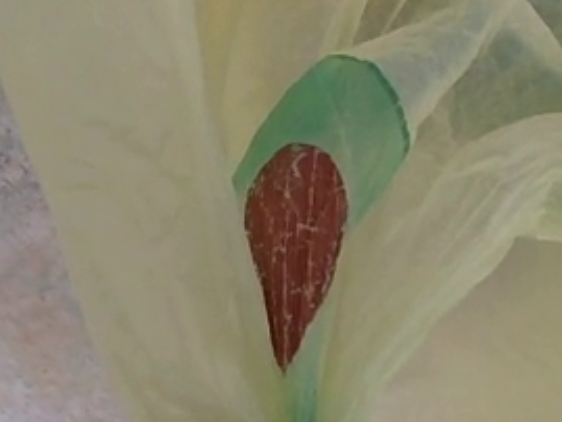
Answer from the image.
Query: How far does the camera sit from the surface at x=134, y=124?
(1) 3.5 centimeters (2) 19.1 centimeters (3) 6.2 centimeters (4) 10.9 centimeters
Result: 2
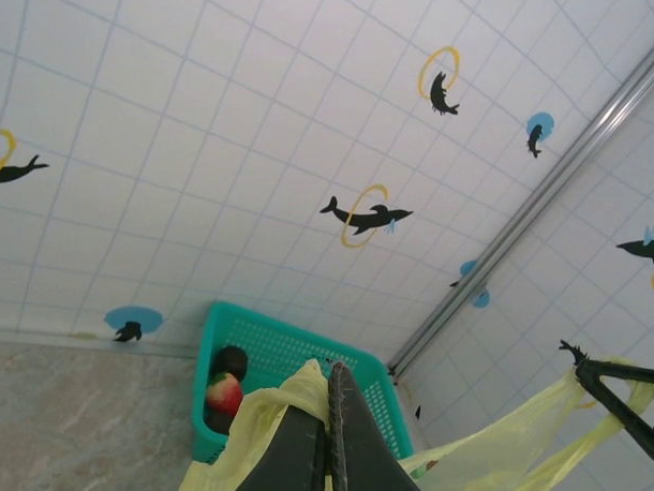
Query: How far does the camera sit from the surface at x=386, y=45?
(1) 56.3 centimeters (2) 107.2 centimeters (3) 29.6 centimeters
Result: 1
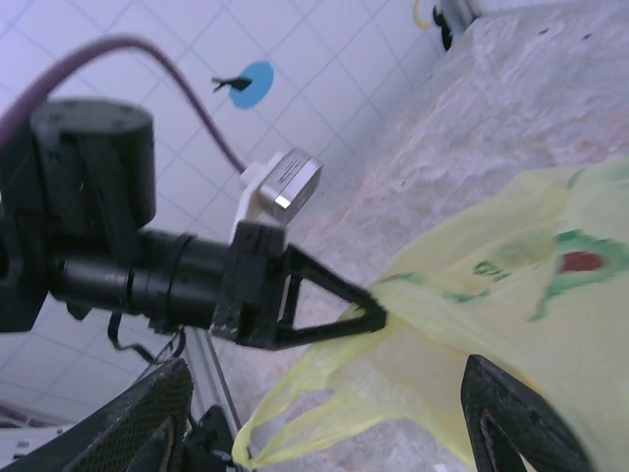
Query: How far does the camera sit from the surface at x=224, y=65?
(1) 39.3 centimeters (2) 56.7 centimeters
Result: 2
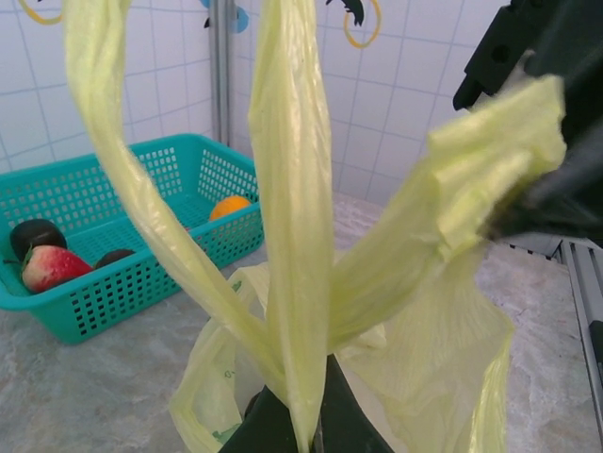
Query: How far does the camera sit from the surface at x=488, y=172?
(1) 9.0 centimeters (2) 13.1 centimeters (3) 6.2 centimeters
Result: 1
